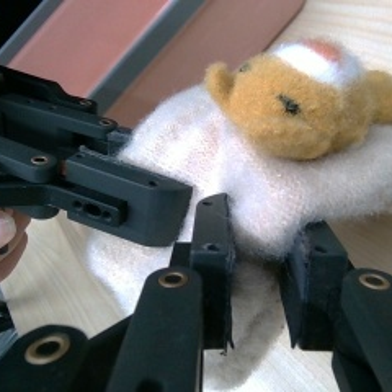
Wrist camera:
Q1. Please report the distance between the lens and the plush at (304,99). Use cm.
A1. 8.6 centimeters

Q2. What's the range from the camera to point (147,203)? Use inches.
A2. 4.4 inches

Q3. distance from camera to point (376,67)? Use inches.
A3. 8.9 inches

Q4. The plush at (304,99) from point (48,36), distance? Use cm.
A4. 34.7 centimeters

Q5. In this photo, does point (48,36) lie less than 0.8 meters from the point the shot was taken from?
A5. yes

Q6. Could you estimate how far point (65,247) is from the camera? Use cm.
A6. 31.6 centimeters

